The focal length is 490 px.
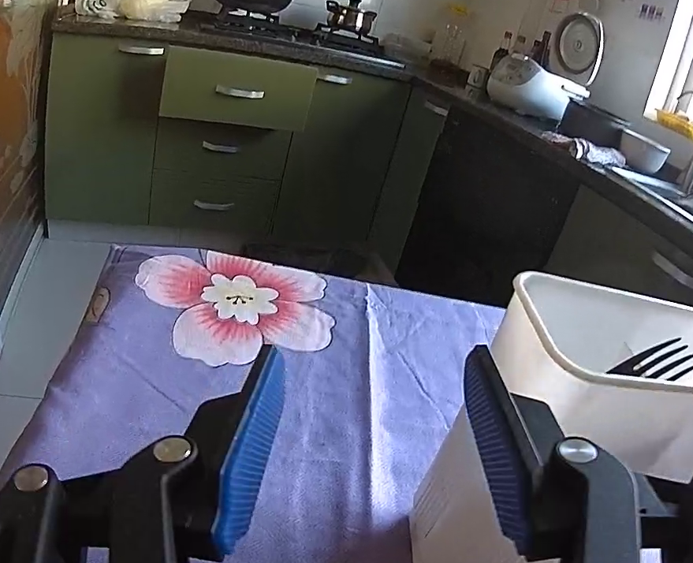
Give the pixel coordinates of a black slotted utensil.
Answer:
[653, 358]

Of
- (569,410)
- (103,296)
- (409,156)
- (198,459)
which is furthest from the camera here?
(409,156)

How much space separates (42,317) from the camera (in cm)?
123.7

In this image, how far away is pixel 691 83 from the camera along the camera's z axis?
4.036 ft

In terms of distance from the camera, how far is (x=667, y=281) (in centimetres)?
75.6

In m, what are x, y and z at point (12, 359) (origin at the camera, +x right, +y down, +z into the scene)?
(-0.898, 0.229, 1.070)

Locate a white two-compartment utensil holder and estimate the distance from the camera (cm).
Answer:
(613, 417), 13.9 cm

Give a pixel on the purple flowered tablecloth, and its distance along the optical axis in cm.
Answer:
[361, 354], 36.6 cm

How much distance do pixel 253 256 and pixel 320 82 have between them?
2.237 feet

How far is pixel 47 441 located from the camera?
0.739 ft

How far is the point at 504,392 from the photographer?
97 millimetres

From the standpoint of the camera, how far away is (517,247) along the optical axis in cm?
115.9

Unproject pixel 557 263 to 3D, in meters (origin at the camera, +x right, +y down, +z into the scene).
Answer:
(0.479, -0.035, 1.036)

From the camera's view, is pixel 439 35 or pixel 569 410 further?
pixel 439 35

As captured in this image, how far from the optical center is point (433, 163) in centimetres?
151.9

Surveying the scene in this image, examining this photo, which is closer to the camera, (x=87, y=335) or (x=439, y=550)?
(x=439, y=550)

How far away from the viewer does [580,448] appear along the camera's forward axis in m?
0.075

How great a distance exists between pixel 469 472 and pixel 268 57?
1.469 m

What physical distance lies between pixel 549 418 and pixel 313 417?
0.229 metres

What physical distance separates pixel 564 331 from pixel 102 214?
1714 mm
